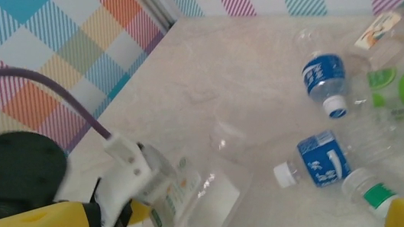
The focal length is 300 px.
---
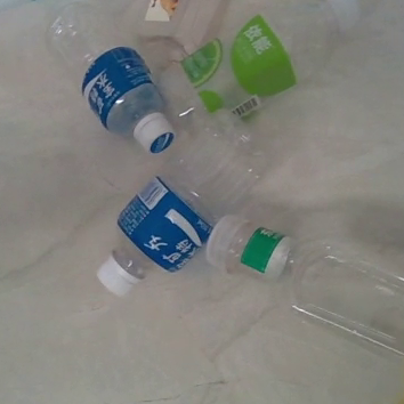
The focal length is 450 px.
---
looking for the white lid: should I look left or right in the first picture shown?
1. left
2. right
2
